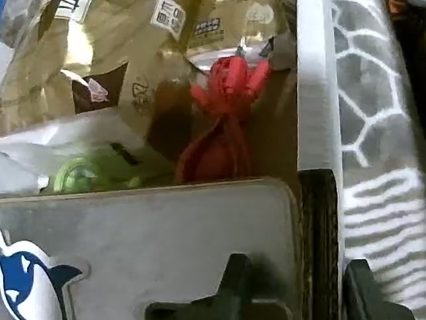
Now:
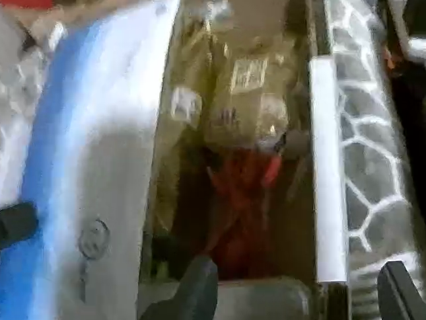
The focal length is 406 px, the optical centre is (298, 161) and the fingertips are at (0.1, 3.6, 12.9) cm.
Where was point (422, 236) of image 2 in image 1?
[425, 156]
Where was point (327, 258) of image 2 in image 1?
[311, 144]
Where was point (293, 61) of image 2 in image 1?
out of view
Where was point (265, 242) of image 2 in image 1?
[249, 151]
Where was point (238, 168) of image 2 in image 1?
[222, 76]
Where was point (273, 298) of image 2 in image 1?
[252, 202]
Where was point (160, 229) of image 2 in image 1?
[134, 139]
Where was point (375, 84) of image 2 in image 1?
[372, 2]
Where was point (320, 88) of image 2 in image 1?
out of view
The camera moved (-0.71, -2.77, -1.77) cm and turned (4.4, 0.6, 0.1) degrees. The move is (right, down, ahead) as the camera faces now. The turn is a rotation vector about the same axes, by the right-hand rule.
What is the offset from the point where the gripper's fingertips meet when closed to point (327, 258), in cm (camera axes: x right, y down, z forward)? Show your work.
In image 1: (311, 144)
Lens distortion: small
Corrected for the turn = (311, 144) rotated by (-4.4, -0.6, -0.1) degrees = (307, 175)
Parallax in y = 175 - 258 = -83 px
Pixels from centre = 175 - 161 = 14 px
Depth = (focal length · move down - pixels from centre · move ahead) / parallax = (406 · (-2.77) - 14 · (-1.77)) / (-83) = (-1124.62 - (-24.78)) / (-83) = -1099.84 / (-83) = 13.3 cm
Right of the camera = (x - centre x) · depth / focal length = (327 - 298) · 13.3 / 406 = 1.0 cm
Down from the camera = (y - centre y) · depth / focal length = (258 - 161) · 13.3 / 406 = 3.2 cm
Offset = (right, down, depth) - fingertips = (1.0, 3.2, 13.3) - (0.1, 3.6, 12.9) = (0.9, -0.4, 0.4) cm
Between the fingers? yes
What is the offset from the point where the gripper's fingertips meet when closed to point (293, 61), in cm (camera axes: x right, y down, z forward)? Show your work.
In image 1: out of view, so can't triangulate
Estimated depth ≈ 21.2 cm
Right of the camera = (x - centre x) · depth / focal length = (293 - 298) · 21.2 / 406 = -0.3 cm
Down from the camera = (y - centre y) · depth / focal length = (61 - 161) · 21.2 / 406 = -5.2 cm
Offset = (right, down, depth) - fingertips = (-0.3, -5.2, 21.2) - (0.1, 3.6, 12.9) = (-0.4, -8.8, 8.3) cm
Between the fingers? no
